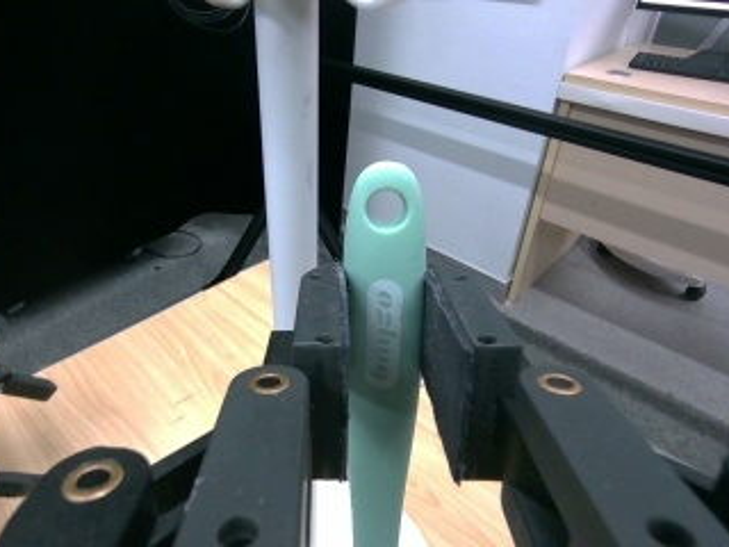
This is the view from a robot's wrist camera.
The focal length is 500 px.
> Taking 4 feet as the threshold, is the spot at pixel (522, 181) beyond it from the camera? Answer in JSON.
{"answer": true}
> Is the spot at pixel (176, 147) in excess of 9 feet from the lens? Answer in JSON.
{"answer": false}
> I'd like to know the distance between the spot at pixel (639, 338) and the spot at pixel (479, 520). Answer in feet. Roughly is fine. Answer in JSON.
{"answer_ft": 4}
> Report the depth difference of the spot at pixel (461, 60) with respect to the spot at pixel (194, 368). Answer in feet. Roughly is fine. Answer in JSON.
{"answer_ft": 3}
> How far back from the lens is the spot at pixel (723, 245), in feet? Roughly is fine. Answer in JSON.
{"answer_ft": 4}
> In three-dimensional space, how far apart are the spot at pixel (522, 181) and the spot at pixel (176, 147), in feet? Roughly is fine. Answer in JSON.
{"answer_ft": 4}
